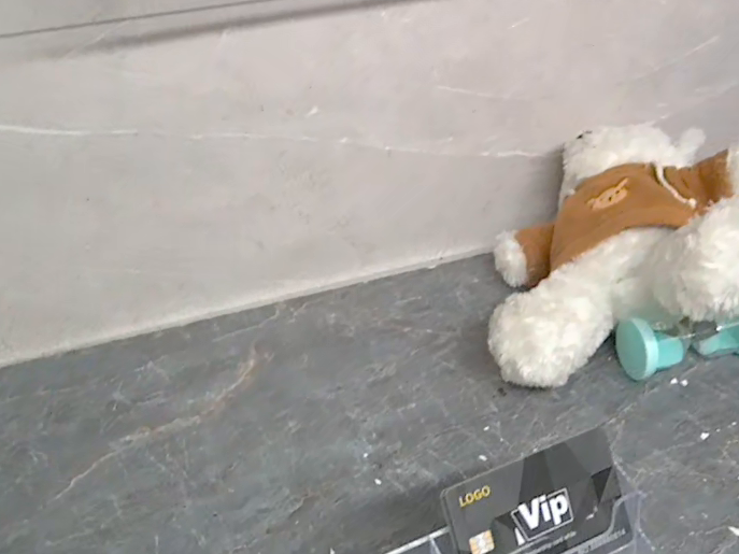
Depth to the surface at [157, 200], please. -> About 59.8 centimeters.
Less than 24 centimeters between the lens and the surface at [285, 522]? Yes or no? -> no
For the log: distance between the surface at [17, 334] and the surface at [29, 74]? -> My estimate is 20.0 centimeters.
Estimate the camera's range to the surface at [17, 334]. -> Depth: 61.0 centimeters.
